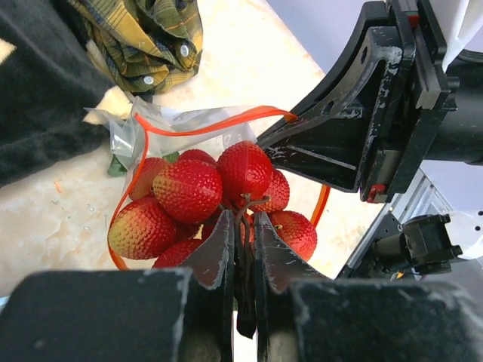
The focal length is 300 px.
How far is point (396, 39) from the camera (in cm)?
12.3
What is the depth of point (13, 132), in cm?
27.2
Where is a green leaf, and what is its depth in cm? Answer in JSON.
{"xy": [116, 170], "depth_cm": 38.6}
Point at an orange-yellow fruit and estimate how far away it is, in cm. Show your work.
Pixel: (141, 233)
Endpoints: (116, 252), (165, 211)
Size in the image = √((165 − 116)² + (252 − 211)²) = 64 px
Actual size ≈ 3.4 cm
Distance = focal length × actual size / size in the image = 300 × 3.4 / 64 = 15.9 cm
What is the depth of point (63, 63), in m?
0.28
